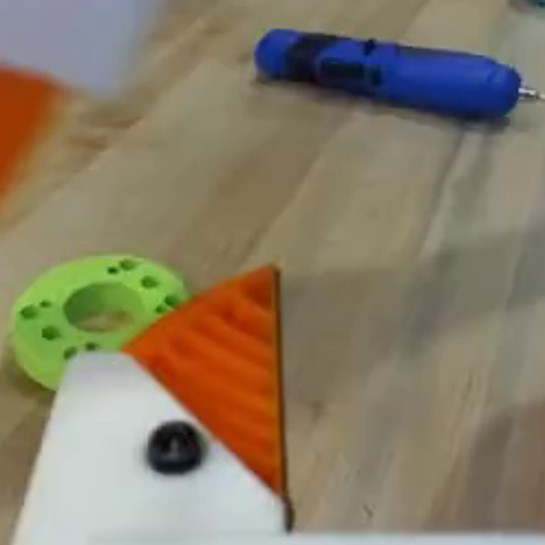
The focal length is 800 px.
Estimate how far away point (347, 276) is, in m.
0.451
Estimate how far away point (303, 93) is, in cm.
63.0
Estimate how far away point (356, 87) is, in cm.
61.7
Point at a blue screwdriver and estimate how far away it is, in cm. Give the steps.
Pixel: (449, 82)
Opposite edges: (256, 44), (540, 101)
Apparent size = sqrt((540 - 256)**2 + (101 - 44)**2) = 290 px
True size ~ 23.0 cm
Distance from the camera = focal length * true size / apparent size = 800 * 23.0 / 290 = 63.4 cm
